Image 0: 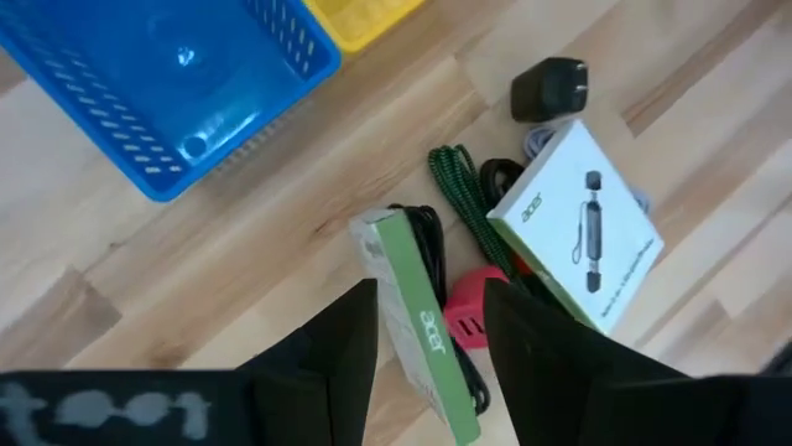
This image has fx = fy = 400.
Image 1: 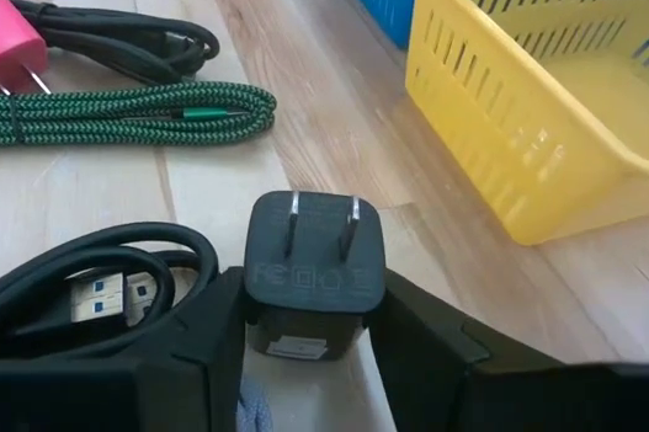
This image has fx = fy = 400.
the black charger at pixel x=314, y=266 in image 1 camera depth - 3.6 inches.
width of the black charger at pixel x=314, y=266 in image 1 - 1.2 inches.
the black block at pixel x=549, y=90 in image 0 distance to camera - 9.5 inches.
